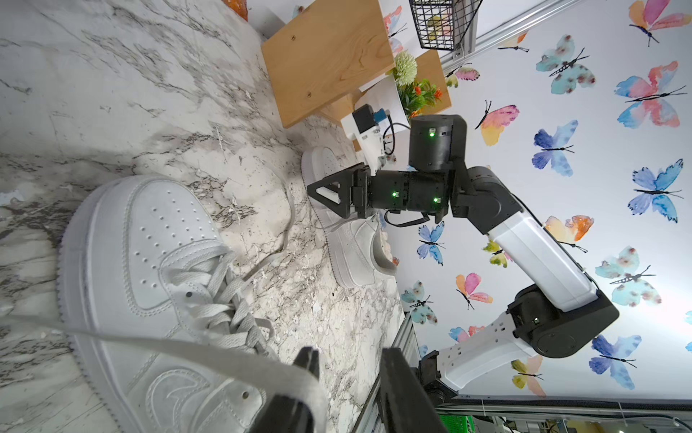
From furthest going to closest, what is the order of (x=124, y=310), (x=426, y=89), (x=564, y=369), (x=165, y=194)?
(x=564, y=369)
(x=426, y=89)
(x=165, y=194)
(x=124, y=310)

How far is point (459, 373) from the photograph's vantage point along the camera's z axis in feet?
1.503

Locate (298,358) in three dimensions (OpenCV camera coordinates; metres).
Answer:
(-0.019, 0.047, 0.090)

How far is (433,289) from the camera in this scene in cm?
86.0

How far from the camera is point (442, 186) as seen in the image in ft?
1.009

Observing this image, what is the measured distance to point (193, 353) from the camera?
0.166m

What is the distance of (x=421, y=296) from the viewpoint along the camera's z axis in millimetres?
879

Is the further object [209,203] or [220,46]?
[220,46]

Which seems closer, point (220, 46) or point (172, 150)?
point (172, 150)

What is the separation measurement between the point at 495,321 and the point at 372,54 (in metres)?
0.475

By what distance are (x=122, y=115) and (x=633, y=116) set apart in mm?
1049

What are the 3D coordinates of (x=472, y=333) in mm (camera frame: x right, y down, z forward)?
(413, 352, 812)

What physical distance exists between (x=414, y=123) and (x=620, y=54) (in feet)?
2.576

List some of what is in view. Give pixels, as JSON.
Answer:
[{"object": "flat lace", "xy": [188, 347]}]

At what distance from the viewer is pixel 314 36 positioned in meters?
0.406

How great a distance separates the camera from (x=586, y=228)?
68.0 centimetres

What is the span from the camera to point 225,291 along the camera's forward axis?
19.4 cm

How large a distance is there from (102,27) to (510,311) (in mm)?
628
